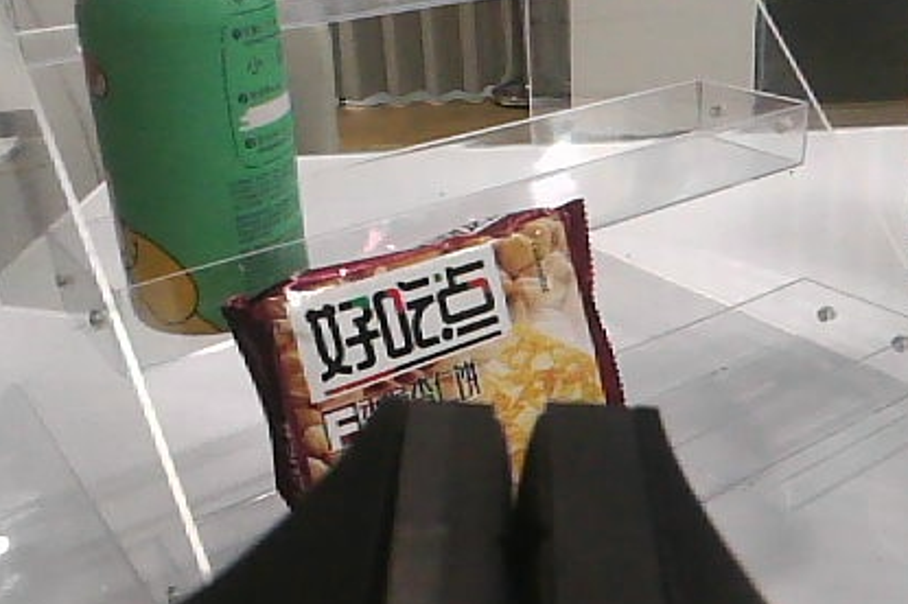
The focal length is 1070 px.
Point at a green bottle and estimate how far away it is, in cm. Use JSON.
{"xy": [176, 5], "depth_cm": 34.3}
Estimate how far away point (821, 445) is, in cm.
47.7
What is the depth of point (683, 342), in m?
0.578
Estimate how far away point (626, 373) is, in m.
0.546
